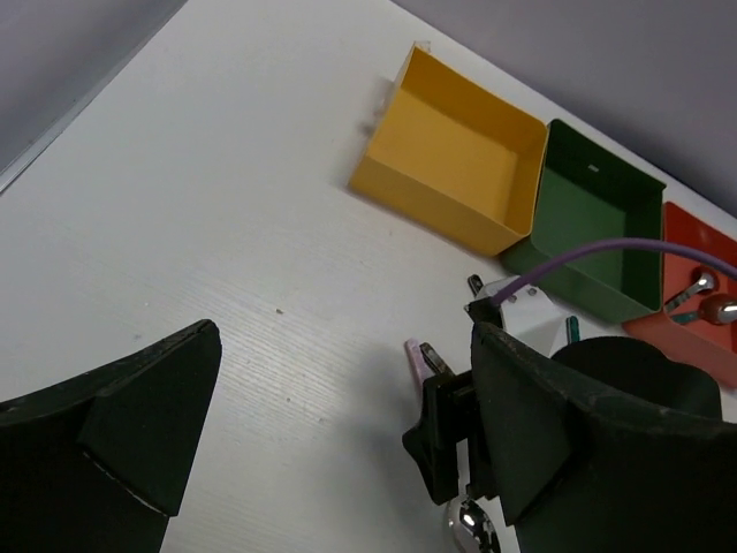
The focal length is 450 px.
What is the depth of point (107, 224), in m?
0.40
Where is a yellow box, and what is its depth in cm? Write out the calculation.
Pixel: (454, 154)
Opposite edges: (383, 117), (535, 195)
Apparent span = √((535 − 383)² + (195 − 117)²) = 171 px
True span ≈ 20.3 cm
Distance = focal length × true span / apparent span = 450 × 20.3 / 171 = 53.4 cm
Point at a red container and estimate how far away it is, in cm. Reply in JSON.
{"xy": [703, 345], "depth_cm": 52.6}
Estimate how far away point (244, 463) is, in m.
0.36
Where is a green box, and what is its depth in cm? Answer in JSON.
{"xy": [594, 196], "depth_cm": 62.9}
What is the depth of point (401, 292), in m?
0.47
